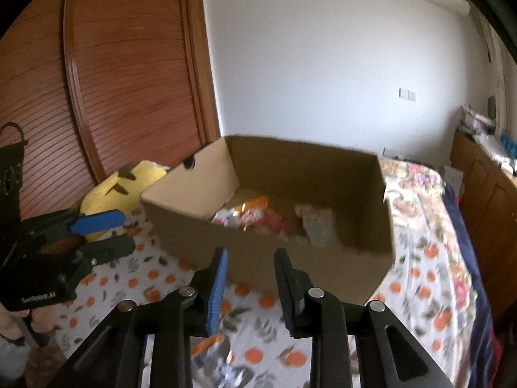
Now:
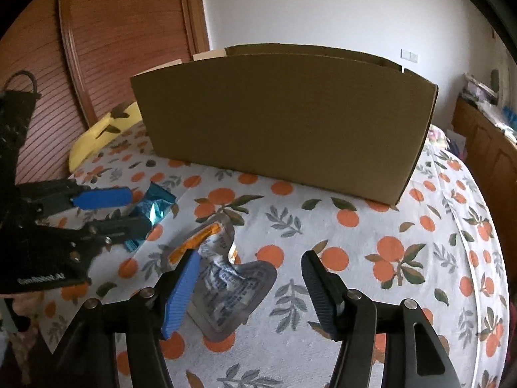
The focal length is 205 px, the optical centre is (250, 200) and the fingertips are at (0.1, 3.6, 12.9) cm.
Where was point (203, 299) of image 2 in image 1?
[211, 380]
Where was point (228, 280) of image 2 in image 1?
[225, 374]
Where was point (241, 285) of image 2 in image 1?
[233, 377]
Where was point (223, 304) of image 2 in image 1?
[223, 384]
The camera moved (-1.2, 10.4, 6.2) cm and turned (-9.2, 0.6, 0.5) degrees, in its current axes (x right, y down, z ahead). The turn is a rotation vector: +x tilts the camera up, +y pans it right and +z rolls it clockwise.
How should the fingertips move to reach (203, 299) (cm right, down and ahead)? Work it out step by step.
Match in image 1: (211, 380)
Lens distortion: too large to triangulate
Estimated depth ~ 12.1 cm
Right of the camera ~ -3.1 cm
Down from the camera ~ 6.5 cm
From the fingertips = (right, down, depth) - fingertips = (-3.1, 6.5, 12.1) - (0.1, 3.6, 12.9) = (-3.2, 2.9, -0.8) cm
Between the fingers? no
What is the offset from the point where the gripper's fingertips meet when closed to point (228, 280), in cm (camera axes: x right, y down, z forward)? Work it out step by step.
Match in image 1: (225, 374)
Lens distortion: too large to triangulate
Estimated depth ~ 12.2 cm
Right of the camera ~ -1.4 cm
Down from the camera ~ 5.1 cm
From the fingertips = (right, down, depth) - fingertips = (-1.4, 5.1, 12.2) - (0.1, 3.6, 12.9) = (-1.5, 1.5, -0.7) cm
Between the fingers? maybe
